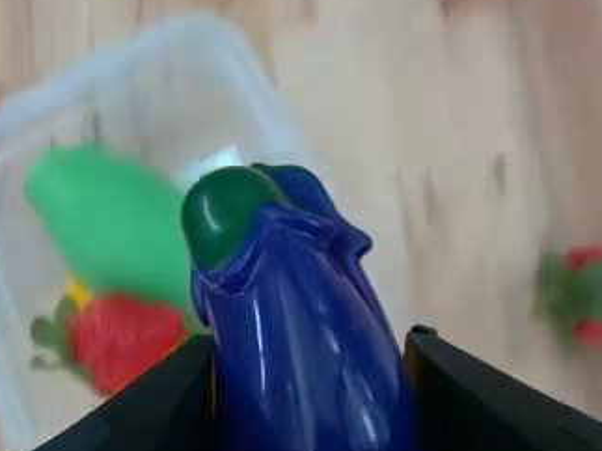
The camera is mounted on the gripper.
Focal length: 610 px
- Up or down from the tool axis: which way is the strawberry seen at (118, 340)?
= down
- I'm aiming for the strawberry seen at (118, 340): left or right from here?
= left
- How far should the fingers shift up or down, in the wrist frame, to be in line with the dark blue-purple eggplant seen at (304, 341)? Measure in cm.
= up by 1.6
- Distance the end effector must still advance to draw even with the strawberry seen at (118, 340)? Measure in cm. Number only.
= 6.5
